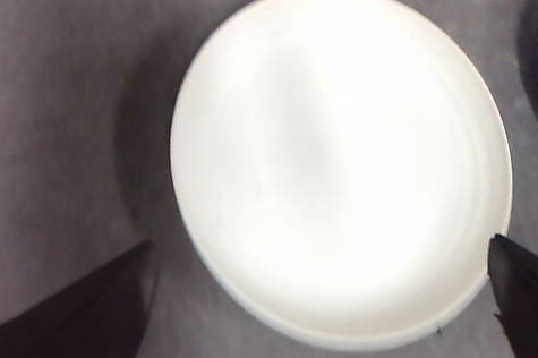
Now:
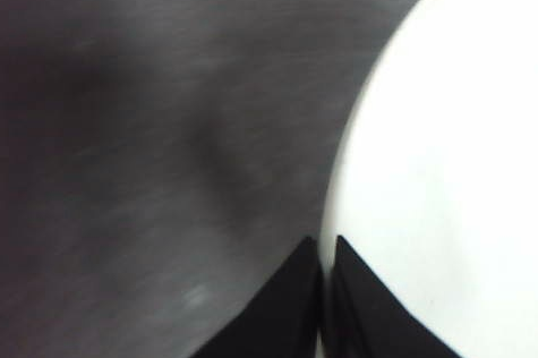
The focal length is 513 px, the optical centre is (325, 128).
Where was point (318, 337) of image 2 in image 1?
on the gripper
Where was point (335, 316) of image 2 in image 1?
on the gripper
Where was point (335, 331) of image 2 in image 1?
on the gripper
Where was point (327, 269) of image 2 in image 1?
on the gripper
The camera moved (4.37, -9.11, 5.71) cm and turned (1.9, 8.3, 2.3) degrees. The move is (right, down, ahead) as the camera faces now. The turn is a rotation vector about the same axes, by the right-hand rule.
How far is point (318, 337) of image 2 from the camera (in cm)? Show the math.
Same point in image 1: it moves with the camera, so can't triangulate
Depth ≈ 11.2 cm
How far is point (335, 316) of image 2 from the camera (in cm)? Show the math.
Same point in image 1: it moves with the camera, so can't triangulate
Depth ≈ 10.3 cm
